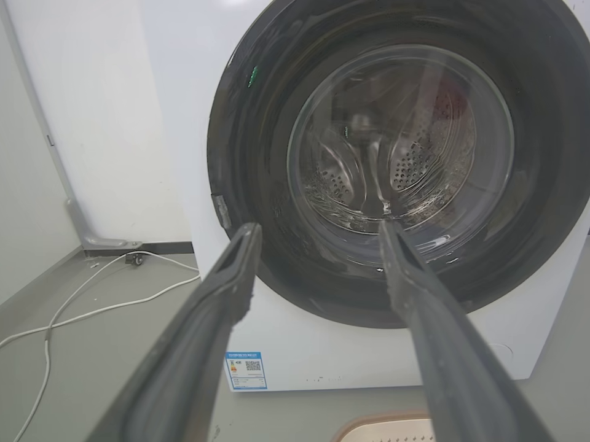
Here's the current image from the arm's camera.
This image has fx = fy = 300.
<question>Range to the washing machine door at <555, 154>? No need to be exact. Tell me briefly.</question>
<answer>Roughly 335 mm.</answer>
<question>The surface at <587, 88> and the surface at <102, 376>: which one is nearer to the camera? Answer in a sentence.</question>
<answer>It's the surface at <587, 88>.</answer>
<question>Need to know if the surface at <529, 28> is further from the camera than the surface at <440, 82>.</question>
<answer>Nope</answer>
